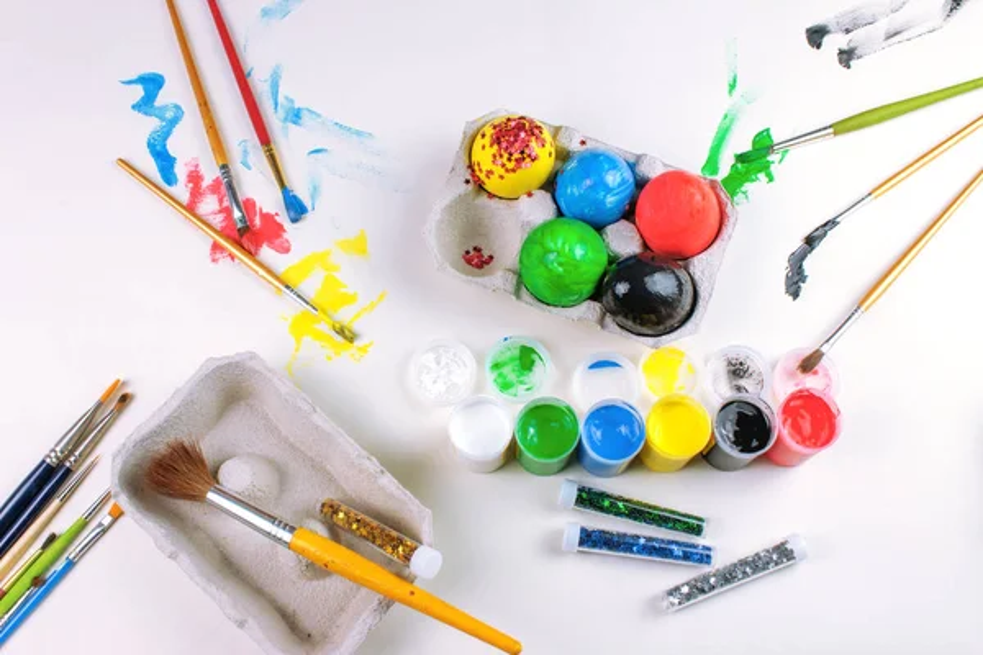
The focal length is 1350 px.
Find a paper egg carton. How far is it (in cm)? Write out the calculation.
Location: (536, 208)
Opposite edges: (431, 212), (720, 264)
Span in the image = √((720 − 431)² + (264 − 212)²) = 294 px
Physical span ≈ 16.1 cm
Depth = focal length × physical span ÷ span in the image = 1350 × 16.1 ÷ 294 = 73.9 cm
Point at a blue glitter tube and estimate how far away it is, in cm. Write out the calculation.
Location: (636, 546)
Opposite edges: (564, 536), (713, 555)
Span in the image = √((713 − 564)² + (555 − 536)²) = 150 px
Physical span ≈ 7.7 cm
Depth = focal length × physical span ÷ span in the image = 1350 × 7.7 ÷ 150 = 69.3 cm
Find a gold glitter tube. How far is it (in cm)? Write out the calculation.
Location: (384, 539)
Opposite edges: (321, 503), (439, 569)
Span in the image = √((439 − 321)² + (569 − 503)²) = 135 px
Physical span ≈ 6.6 cm
Depth = focal length × physical span ÷ span in the image = 1350 × 6.6 ÷ 135 = 66.0 cm
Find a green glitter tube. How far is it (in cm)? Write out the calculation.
Location: (629, 510)
Opposite edges: (561, 492), (705, 528)
Span in the image = √((705 − 561)² + (528 − 492)²) = 148 px
Physical span ≈ 7.7 cm
Depth = focal length × physical span ÷ span in the image = 1350 × 7.7 ÷ 148 = 70.2 cm
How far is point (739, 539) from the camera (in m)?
0.696
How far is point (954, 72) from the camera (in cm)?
78.4
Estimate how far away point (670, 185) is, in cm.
70.1
